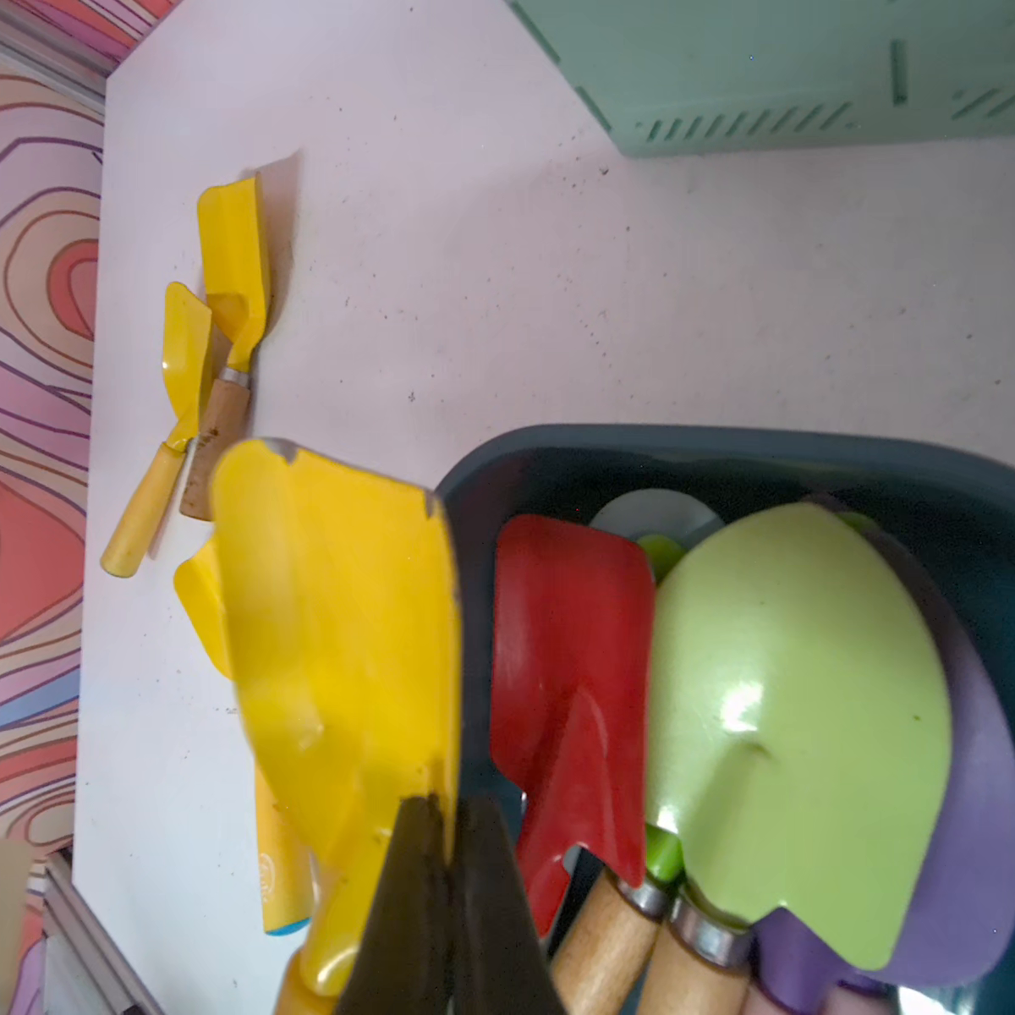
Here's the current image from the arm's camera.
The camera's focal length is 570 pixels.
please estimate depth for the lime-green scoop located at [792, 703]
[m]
0.137

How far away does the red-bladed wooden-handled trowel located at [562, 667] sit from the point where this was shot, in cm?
18.0

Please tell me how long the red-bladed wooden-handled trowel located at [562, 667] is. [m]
0.110

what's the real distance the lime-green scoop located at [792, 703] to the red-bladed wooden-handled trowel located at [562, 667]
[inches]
2.5

